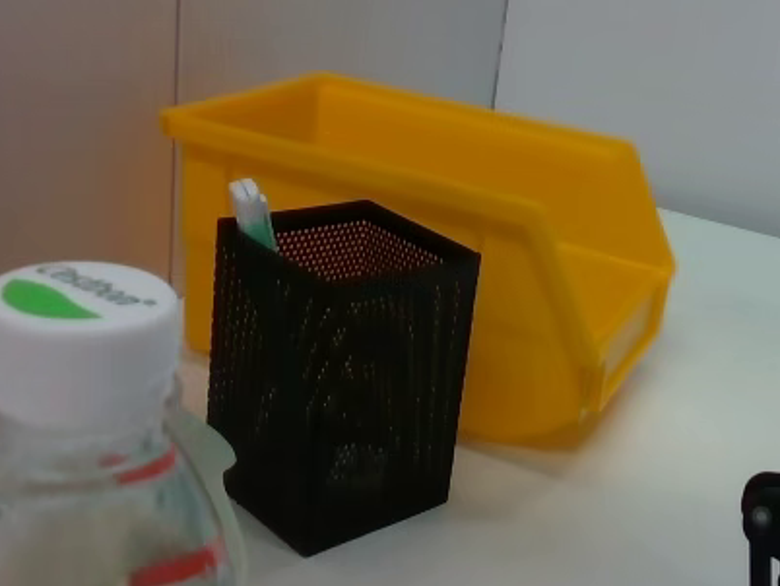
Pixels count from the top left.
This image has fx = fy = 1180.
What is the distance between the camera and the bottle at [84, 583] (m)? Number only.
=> 0.210
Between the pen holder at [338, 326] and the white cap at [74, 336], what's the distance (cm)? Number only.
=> 21.6
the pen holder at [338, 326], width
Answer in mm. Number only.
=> 97
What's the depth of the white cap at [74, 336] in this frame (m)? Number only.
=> 0.189
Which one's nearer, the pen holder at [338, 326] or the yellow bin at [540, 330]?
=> pen holder
